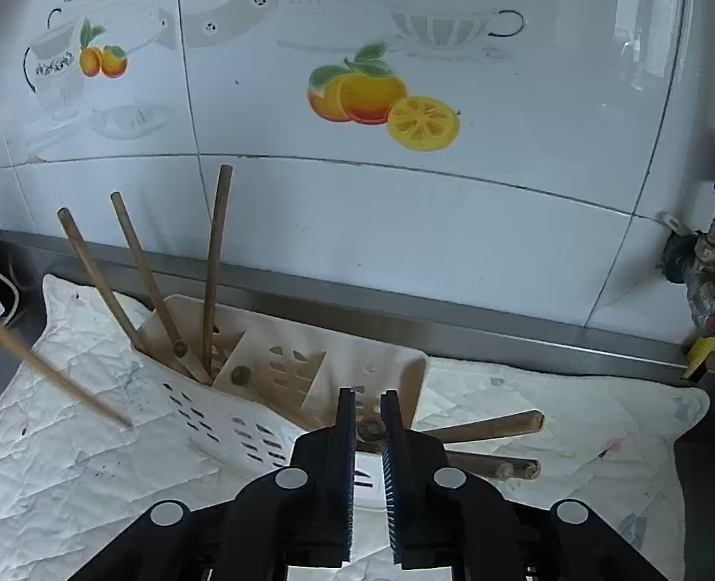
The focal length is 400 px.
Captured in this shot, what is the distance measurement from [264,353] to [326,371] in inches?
2.08

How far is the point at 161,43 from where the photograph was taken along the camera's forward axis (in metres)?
0.233

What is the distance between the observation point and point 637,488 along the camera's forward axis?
0.279 meters

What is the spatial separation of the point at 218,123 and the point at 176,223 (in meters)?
0.117

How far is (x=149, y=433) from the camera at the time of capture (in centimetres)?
33.7

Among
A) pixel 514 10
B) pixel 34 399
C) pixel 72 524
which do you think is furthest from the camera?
pixel 34 399

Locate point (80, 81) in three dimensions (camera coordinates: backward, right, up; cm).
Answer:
(-26.4, -25.4, 19.4)

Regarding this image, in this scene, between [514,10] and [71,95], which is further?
[71,95]

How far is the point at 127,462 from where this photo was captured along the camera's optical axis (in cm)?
31.0

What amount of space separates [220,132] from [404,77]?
14.3 cm

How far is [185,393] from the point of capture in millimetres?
245

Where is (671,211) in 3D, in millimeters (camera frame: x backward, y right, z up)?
(-214, 220, 58)

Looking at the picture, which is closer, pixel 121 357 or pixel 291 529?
pixel 291 529

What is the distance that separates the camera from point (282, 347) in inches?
10.82

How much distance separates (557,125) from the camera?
21.0 centimetres

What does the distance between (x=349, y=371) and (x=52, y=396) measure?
14.58 inches

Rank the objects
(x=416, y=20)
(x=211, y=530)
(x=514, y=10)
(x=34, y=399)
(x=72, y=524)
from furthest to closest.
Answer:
(x=34, y=399)
(x=72, y=524)
(x=416, y=20)
(x=514, y=10)
(x=211, y=530)

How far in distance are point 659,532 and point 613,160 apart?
0.329 m

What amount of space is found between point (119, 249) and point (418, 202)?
1.069 feet

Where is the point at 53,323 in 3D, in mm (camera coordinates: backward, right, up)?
(-439, -425, -42)

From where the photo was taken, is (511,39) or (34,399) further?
(34,399)

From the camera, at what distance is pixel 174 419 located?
0.351 m

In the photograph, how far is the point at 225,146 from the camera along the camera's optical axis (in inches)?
11.11
